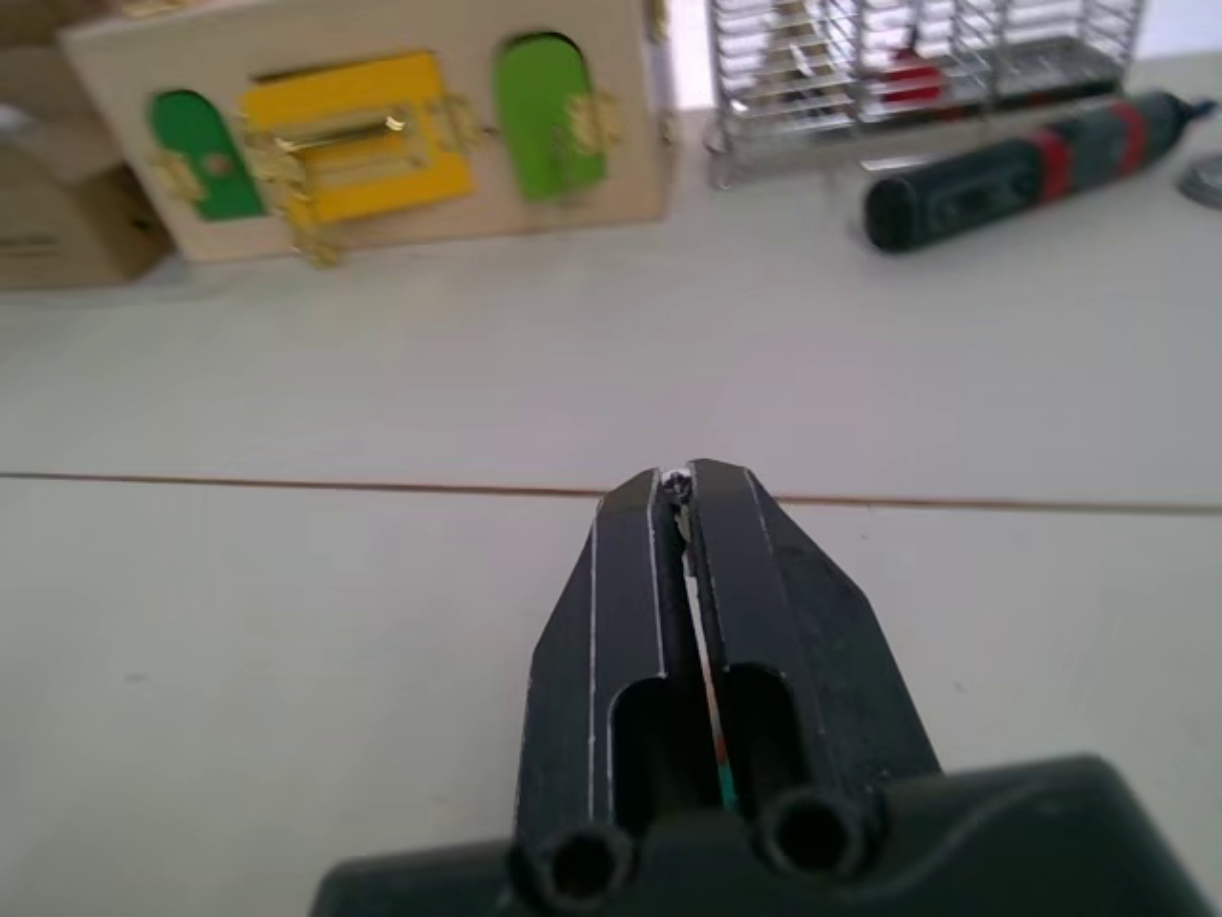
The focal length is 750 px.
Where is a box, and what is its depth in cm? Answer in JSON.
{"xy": [79, 220], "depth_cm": 42.0}
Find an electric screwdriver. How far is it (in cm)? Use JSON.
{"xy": [944, 199], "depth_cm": 30.1}
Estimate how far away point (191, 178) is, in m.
0.407
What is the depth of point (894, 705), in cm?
6.2
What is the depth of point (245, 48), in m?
0.359
